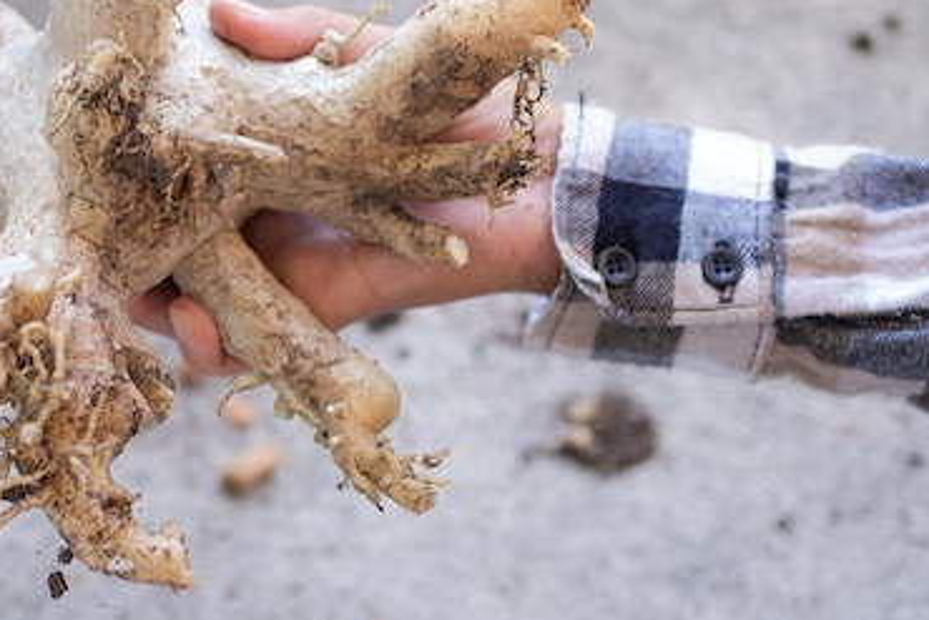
Side to side, the width of the shirt cuff at x=661, y=244 is about 89 mm.
The image puts the thick tuberous root at x=171, y=149 at a depth of 736 mm.
